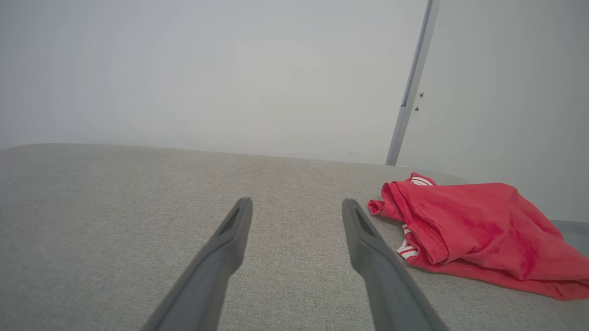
Question: Pixel (431, 67) closer than the garment at (473, 230)?
[A] Yes
[B] No
Answer: [B]

Question: is pixel (191, 301) further away than 2.6 cm from cam
[A] No
[B] Yes
Answer: [B]

Question: What distance is pixel (428, 63) from the camera at?
[A] 59 cm
[B] 41 cm
[C] 85 cm
Answer: [A]

Question: Quick sanity check: pixel (176, 209) more than 40 cm out from the camera?
[A] No
[B] Yes
Answer: [A]

Question: What distance is pixel (141, 39) from the camera at?
[A] 34 cm
[B] 53 cm
Answer: [B]

Question: Tell me the distance from the camera to pixel (420, 203).
[A] 3 cm
[B] 27 cm
[C] 6 cm
[D] 13 cm
Answer: [B]

